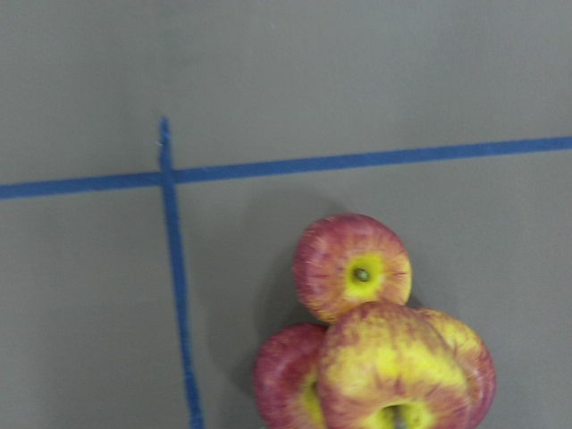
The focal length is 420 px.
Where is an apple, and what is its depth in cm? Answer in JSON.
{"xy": [350, 263], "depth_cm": 23.5}
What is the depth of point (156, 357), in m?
0.282
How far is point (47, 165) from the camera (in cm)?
27.6
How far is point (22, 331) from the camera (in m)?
0.275
